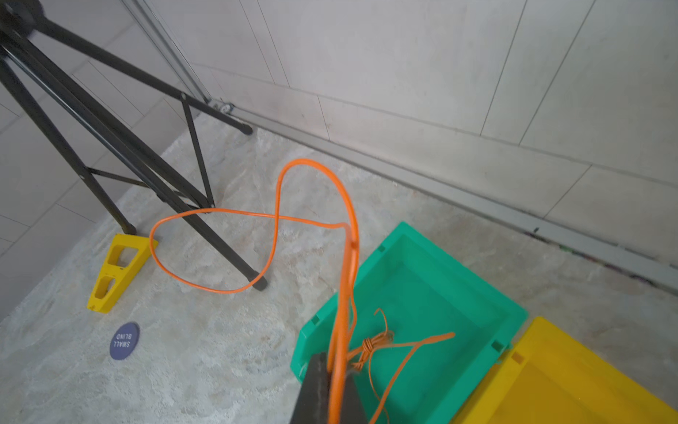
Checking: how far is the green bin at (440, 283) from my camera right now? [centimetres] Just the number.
26.3
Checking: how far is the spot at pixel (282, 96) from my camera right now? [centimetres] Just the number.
44.2
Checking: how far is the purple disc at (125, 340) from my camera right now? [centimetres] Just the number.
34.7
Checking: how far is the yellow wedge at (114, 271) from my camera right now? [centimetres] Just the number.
40.0
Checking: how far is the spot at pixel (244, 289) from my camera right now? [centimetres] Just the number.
34.6
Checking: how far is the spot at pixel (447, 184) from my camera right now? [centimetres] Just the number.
35.9
